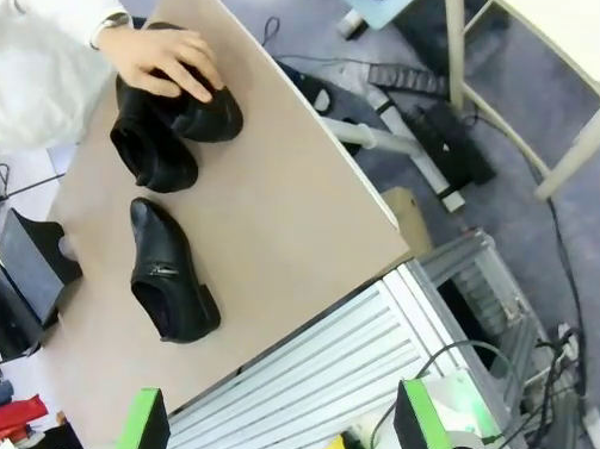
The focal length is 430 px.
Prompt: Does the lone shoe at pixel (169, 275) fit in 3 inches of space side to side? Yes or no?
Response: No.

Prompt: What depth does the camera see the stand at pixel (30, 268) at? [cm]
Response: 95 centimetres.

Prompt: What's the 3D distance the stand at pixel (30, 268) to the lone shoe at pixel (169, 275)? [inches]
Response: 21 inches.

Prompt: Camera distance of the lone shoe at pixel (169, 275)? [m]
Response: 0.66 metres.

